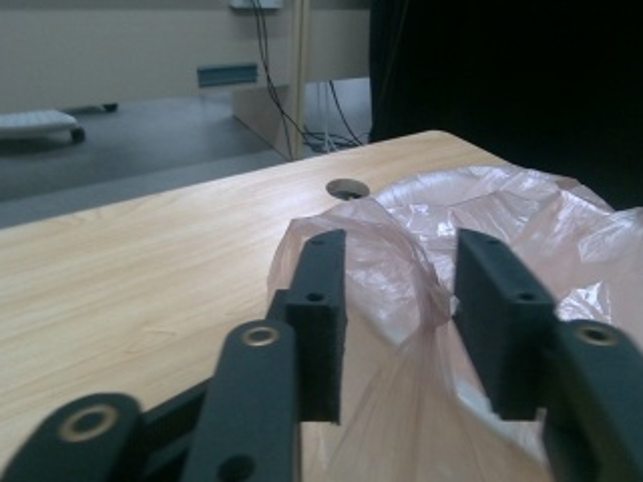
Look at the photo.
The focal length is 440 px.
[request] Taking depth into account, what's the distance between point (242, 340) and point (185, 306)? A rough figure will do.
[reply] 28 centimetres
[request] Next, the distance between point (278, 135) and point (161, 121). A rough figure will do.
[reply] 58 centimetres
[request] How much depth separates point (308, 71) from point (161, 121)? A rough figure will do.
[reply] 38 centimetres
